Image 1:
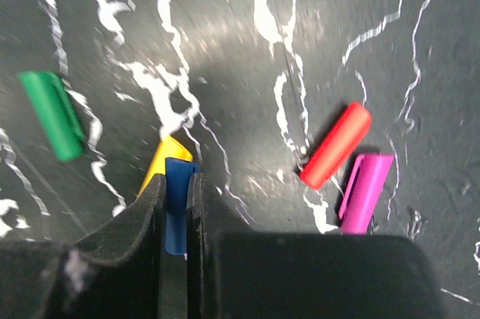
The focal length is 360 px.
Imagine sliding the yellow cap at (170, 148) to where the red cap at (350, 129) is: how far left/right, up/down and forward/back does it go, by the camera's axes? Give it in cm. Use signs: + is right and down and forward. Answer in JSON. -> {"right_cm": 7.9, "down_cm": -0.9, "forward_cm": -0.5}
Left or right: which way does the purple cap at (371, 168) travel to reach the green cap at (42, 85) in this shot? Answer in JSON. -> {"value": "left"}
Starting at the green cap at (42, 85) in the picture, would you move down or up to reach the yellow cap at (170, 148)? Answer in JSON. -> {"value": "down"}
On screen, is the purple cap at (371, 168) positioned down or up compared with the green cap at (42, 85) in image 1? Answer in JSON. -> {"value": "down"}
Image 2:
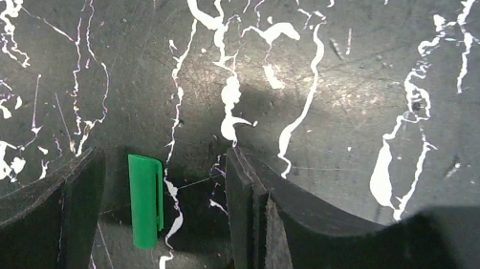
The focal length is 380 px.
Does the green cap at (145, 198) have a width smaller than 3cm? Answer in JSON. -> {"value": true}
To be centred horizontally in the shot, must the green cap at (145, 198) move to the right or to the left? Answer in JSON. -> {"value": "right"}
